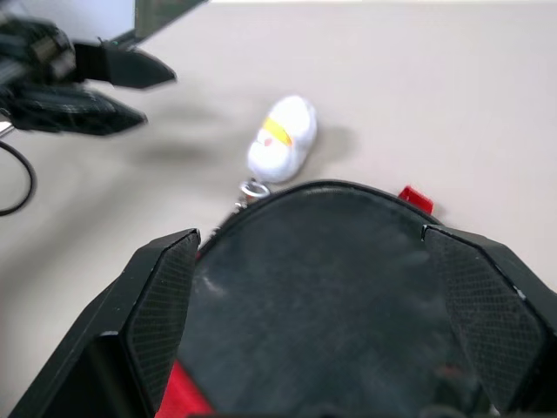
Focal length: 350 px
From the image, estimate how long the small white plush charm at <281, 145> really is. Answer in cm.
8.1 cm
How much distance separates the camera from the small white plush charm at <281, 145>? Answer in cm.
28.2 cm
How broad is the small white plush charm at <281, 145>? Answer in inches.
1.8 in
